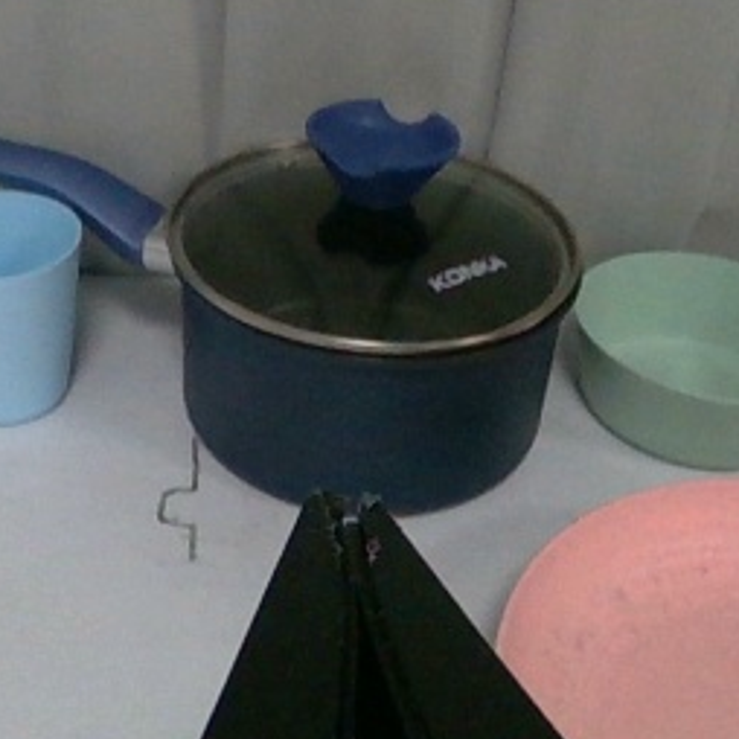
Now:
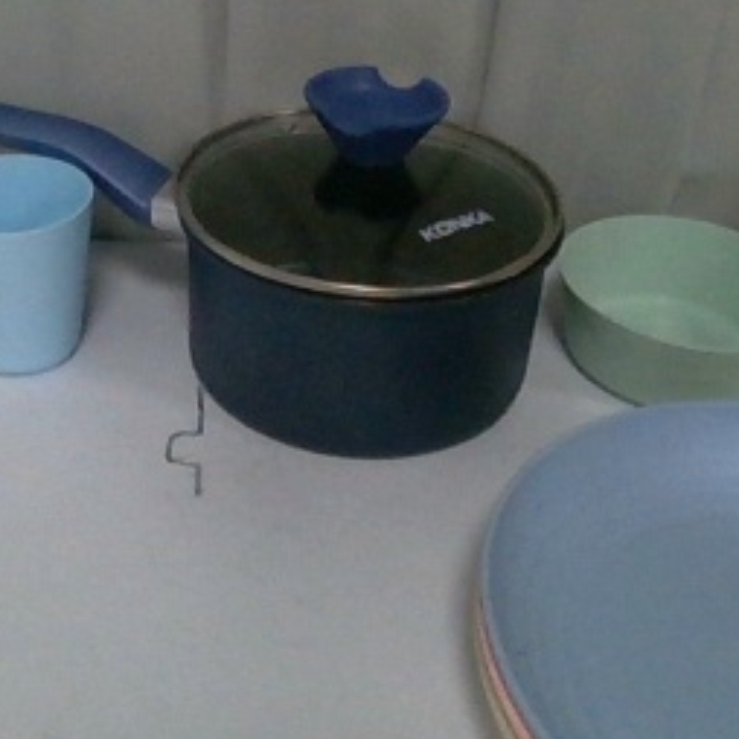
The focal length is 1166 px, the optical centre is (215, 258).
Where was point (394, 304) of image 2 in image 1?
[400, 360]
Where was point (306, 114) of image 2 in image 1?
[308, 149]
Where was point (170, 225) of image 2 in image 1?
[162, 267]
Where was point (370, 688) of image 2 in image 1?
out of view
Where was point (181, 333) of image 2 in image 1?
[175, 377]
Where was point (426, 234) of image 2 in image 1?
[435, 282]
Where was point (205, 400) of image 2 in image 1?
[200, 452]
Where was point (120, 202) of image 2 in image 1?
[110, 241]
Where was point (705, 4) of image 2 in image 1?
[730, 33]
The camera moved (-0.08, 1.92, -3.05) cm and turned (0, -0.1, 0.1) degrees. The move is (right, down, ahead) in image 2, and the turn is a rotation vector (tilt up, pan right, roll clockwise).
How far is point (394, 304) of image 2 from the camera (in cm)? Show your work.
Match in image 1: (400, 360)
Lens distortion: small
Without the rotation = (400, 360) rotated by (0, 0.1, -0.1) degrees = (402, 360)
Shift in y = 360 - 304 = 56 px
Pixels from centre = 360 - 258 = 102 px
Depth = (focal length * move down - pixels from centre * move ahead) / shift = (1166 * 1.92 - 102 * (-3.05)) / 56 = (2238.72 - (-311.1)) / 56 = 2549.82 / 56 = 45.5 cm
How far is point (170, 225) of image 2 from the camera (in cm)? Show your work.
Match in image 1: (162, 267)
Lens distortion: small
Without the rotation = (162, 267) rotated by (0, 0.1, -0.1) degrees = (164, 267)
Shift in y = 267 - 225 = 42 px
Pixels from centre = 267 - 258 = 9 px
Depth = (focal length * move down - pixels from centre * move ahead) / shift = (1166 * 1.92 - 9 * (-3.05)) / 42 = (2238.72 - (-27.45)) / 42 = 2266.17 / 42 = 54.0 cm
